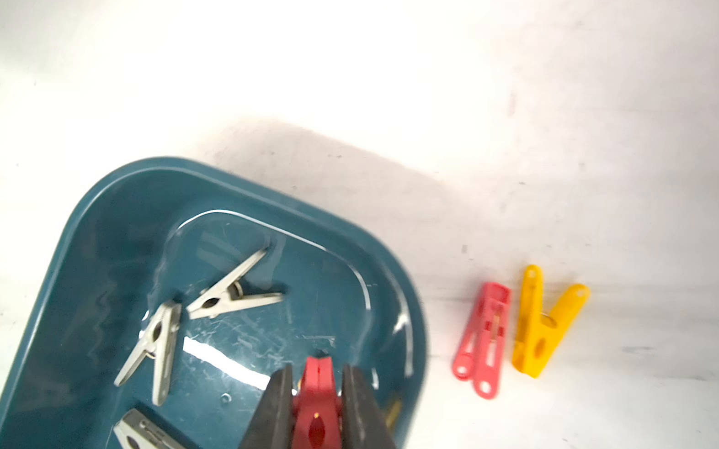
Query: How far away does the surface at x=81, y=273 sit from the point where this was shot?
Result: It's about 5.2 in away.
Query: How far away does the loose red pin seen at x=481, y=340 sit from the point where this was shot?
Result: It's about 6.9 in away.
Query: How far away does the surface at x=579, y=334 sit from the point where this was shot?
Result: It's about 7.7 in away.
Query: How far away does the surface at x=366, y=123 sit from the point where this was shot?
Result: It's about 7.5 in away.
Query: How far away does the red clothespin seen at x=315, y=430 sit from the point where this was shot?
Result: It's about 3.2 in away.
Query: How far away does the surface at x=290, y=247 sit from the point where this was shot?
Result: It's about 7.3 in away.
